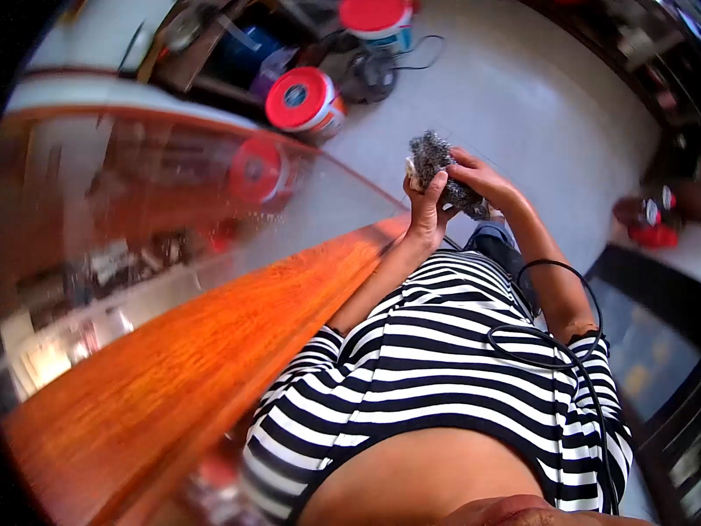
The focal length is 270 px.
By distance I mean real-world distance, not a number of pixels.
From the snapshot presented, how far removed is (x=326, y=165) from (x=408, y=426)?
54.22 inches

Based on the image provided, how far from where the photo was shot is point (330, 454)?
0.159 metres

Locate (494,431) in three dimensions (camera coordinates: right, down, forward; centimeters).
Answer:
(9.2, 11.3, 13.5)

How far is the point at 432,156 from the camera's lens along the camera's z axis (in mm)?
361

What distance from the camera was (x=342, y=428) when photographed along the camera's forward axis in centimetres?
17.7

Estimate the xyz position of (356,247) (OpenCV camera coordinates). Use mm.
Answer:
(9, -24, 407)

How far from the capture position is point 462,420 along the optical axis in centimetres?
14.8

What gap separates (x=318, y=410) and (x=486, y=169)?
0.375 m

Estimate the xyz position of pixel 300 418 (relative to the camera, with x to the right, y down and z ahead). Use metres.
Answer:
(-0.044, 0.125, 0.191)

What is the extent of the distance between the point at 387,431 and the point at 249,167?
1315 millimetres

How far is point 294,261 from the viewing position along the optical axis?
0.881 ft

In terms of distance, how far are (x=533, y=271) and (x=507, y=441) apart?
302mm

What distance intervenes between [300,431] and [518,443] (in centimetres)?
16.2

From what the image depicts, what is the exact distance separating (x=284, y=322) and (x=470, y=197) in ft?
1.081

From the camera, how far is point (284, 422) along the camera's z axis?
0.626ft

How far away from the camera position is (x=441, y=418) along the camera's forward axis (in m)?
0.155

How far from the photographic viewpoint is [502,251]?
0.498m

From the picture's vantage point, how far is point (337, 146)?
1.530 metres
